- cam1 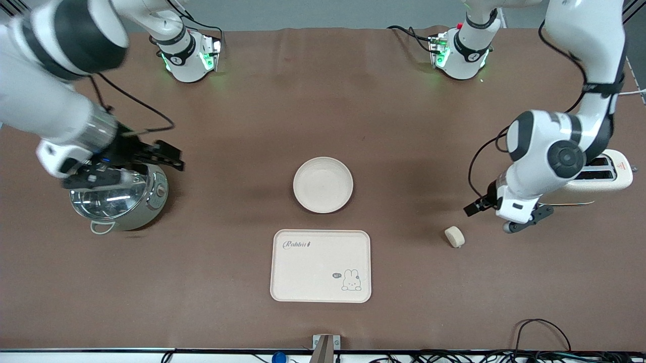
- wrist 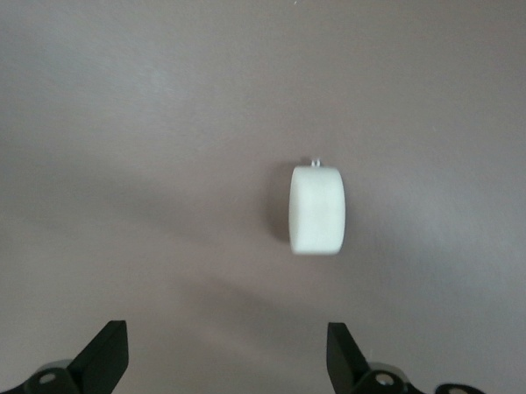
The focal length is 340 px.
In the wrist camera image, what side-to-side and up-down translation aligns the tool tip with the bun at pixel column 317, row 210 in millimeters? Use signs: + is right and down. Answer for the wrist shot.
(+58, -58)
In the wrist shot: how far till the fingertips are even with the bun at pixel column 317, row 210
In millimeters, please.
74
